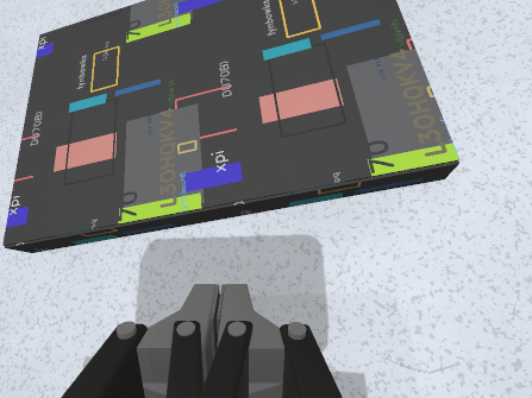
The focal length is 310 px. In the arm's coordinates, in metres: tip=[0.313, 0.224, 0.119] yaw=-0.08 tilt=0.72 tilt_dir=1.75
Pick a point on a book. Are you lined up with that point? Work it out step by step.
Book: pixel (226, 103)
Going straight down, the gripper lands at: (238, 308)
Gap right in the image ≈ -0.003 m
Gap up in the image ≈ 0.086 m
Image right, in the arm's axes = (cos(yaw), sin(yaw)) = (cos(-0.08), sin(-0.08)) = (0.997, -0.080)
Image up, in the arm's axes = (-sin(yaw), cos(yaw)) = (0.080, 0.997)
Move = gap right × image right + gap up × image up = -0.003 × (0.997, -0.080) + 0.086 × (0.080, 0.997) = (0.004, 0.086) m
Target = tip + move = (0.313, 0.224) + (0.004, 0.086) = (0.317, 0.310) m
Distance to move = √(0.004² + 0.086²) = 0.086 m
Lined up (within 0.02 m)? 0.086 ≥ 0.02, so no
